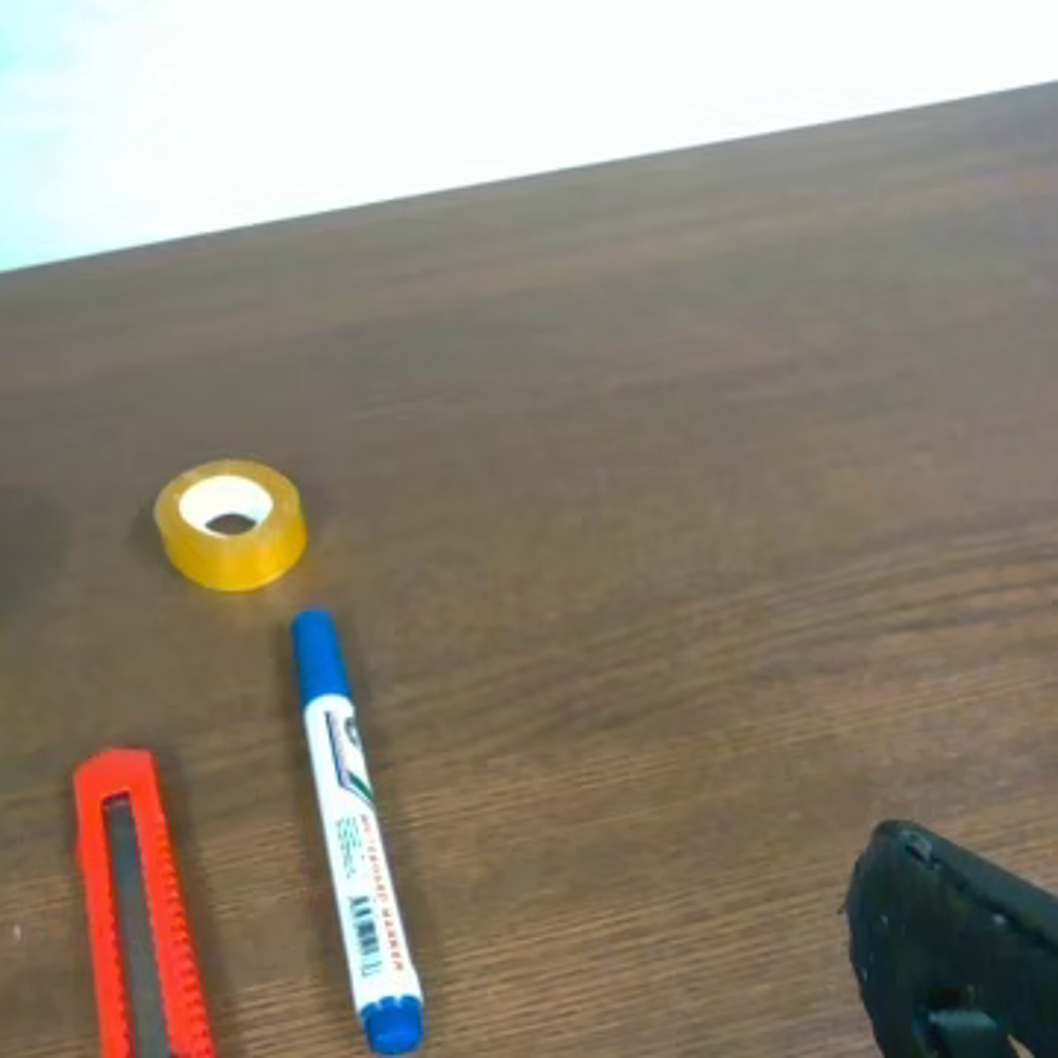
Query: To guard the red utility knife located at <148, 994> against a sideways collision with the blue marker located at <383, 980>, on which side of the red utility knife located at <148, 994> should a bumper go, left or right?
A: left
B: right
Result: B: right
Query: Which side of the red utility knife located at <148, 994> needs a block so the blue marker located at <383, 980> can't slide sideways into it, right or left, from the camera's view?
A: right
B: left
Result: A: right
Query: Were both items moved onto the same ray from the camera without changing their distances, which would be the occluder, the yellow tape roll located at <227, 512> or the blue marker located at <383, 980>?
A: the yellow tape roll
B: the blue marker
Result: B: the blue marker
